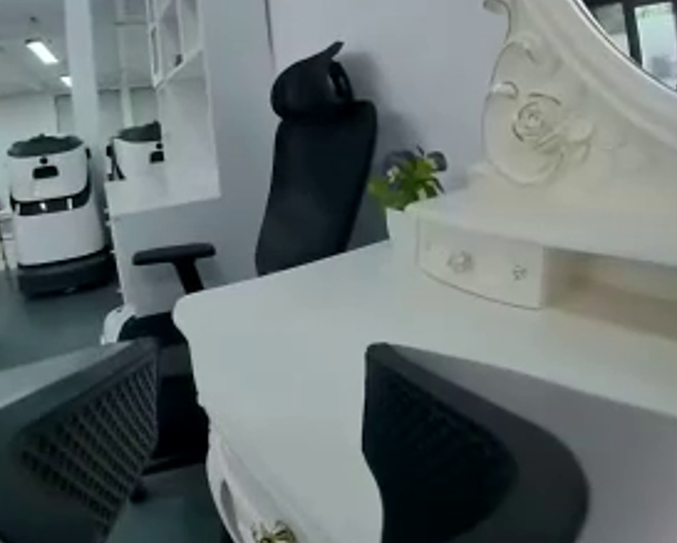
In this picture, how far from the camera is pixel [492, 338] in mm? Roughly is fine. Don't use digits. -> Three hundred sixty-four millimetres
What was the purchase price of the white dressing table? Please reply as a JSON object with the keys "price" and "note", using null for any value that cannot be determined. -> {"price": null, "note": "The purchase price cannot be determined from the photo."}
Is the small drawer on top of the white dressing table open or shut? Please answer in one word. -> Shut
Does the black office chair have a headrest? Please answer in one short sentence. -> Yes, the black office chair has a headrest.
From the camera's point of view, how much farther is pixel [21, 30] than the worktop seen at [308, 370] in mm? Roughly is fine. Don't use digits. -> Two thousand sixty-three millimetres
